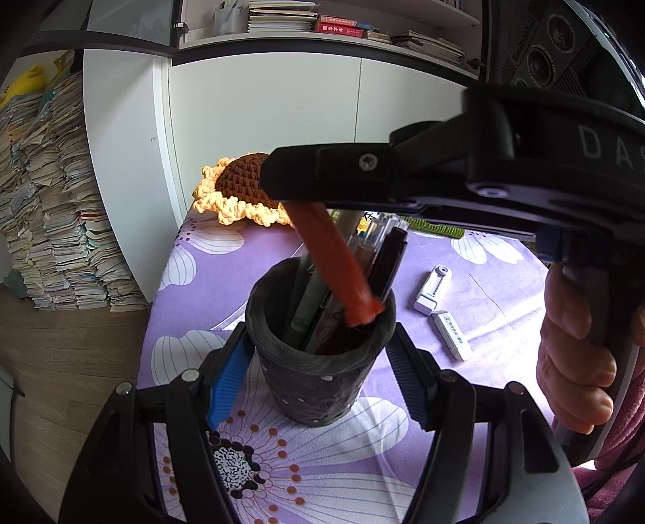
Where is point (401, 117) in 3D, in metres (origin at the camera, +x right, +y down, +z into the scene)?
(0.241, -0.454, 0.647)

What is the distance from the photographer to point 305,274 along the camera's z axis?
4.47 inches

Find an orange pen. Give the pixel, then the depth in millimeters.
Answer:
(331,258), 80 millimeters

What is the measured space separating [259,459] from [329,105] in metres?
0.73

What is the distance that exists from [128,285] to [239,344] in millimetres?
968

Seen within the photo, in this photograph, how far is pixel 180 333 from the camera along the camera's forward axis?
195mm

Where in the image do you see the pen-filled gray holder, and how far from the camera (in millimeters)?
(319,363), 89 millimeters

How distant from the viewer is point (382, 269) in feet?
0.30

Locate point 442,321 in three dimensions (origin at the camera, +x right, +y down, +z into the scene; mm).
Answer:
(113, 55, 213)

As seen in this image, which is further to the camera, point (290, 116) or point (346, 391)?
point (290, 116)

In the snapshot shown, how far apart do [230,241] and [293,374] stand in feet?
0.86

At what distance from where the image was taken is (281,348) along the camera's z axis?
92 mm

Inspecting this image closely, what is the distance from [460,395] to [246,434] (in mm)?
144

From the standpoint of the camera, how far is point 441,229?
345mm

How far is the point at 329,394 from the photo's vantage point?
3.99 inches

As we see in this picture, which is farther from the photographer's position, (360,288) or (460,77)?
(460,77)

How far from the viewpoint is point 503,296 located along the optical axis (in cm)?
25.4

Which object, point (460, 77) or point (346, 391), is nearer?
point (346, 391)

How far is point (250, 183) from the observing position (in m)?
0.31
